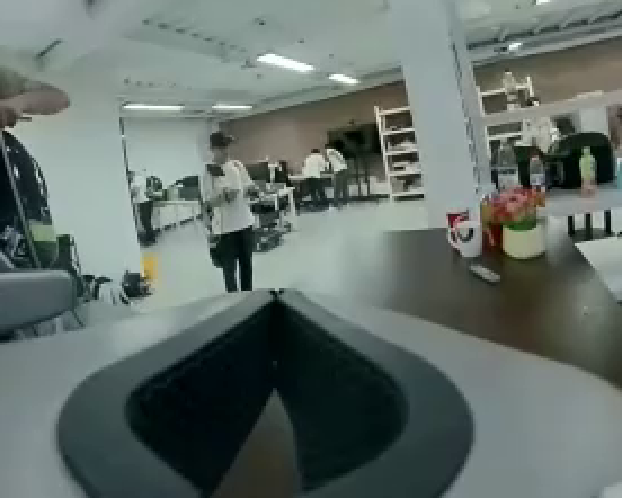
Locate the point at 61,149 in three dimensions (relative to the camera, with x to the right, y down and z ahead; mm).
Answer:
(-2505, -844, 2813)

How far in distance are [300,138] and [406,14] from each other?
4.588 meters

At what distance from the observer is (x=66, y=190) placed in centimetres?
292.7

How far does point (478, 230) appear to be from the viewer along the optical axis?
0.911m

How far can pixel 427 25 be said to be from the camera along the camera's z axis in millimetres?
1083

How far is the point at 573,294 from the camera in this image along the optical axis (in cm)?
64.2

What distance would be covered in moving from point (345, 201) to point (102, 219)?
12.171 ft

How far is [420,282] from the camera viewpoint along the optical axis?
884mm

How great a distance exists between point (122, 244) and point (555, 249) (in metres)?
3.903

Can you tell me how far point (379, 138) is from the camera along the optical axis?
199.58 inches

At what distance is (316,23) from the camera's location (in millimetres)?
3003

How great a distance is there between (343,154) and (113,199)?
3.502 meters

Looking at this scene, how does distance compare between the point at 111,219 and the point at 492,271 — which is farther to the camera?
the point at 111,219

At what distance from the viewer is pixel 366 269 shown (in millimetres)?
1030

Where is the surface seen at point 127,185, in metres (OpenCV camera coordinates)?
(-2.110, -0.630, 3.561)

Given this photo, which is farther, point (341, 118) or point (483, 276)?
point (341, 118)

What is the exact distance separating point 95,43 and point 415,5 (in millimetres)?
2423

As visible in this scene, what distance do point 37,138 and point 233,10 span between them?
227.4cm

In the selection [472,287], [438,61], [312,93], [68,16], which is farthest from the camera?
[312,93]

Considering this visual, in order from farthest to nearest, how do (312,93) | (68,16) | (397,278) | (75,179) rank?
(312,93), (75,179), (68,16), (397,278)

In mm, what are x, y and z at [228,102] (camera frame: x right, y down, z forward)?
(-1247, -2157, 4665)

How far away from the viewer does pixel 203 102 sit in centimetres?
453.7

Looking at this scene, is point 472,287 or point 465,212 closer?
point 472,287
